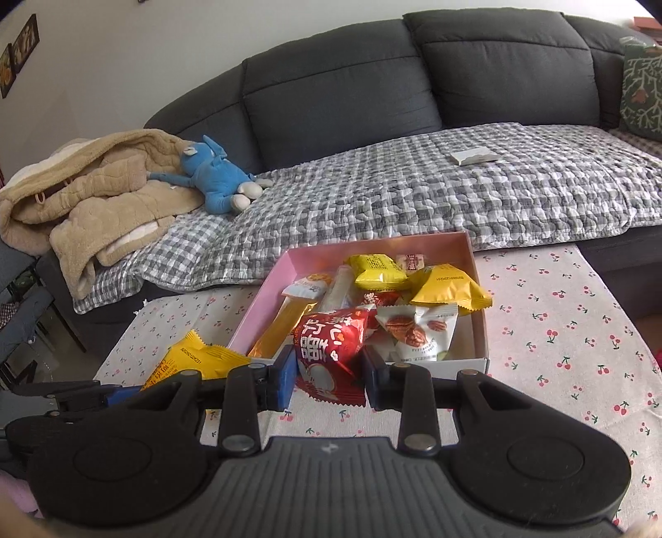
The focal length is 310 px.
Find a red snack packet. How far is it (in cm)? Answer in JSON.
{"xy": [327, 340], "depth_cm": 13.3}
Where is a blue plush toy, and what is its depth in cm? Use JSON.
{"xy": [224, 183], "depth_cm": 75.9}
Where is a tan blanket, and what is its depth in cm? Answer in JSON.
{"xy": [95, 182], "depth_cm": 70.8}
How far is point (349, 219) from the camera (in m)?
0.457
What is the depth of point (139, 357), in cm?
43.0
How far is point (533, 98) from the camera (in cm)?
61.0
